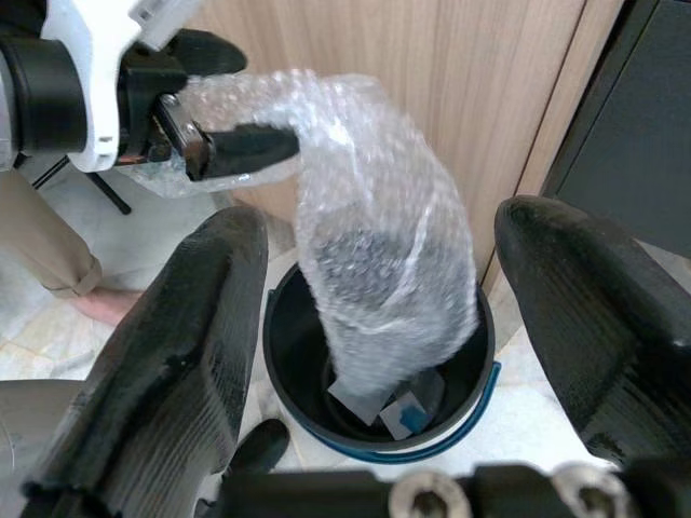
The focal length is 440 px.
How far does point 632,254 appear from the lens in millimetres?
67

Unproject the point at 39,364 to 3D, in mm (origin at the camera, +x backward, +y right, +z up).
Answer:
(-862, -604, -219)

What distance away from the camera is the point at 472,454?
2.319ft

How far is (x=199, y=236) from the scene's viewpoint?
7.8cm

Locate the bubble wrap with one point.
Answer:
(378,281)

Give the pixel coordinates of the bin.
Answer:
(459,405)

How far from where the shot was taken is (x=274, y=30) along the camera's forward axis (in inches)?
18.39

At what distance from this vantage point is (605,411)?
6.6 centimetres

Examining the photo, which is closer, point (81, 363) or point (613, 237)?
point (613, 237)

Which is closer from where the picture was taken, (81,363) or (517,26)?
(517,26)

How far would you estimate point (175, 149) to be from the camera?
0.669ft

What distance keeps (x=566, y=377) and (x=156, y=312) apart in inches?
2.66

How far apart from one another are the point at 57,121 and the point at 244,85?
0.086 metres

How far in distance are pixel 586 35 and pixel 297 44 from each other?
28.2 cm

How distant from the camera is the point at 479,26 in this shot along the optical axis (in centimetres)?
34.2

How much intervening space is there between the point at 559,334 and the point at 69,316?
1.035 meters

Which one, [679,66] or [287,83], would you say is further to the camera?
[679,66]

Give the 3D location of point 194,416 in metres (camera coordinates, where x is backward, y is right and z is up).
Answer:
(-0.062, -0.021, -0.023)

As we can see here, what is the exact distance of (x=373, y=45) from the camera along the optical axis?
0.413 meters
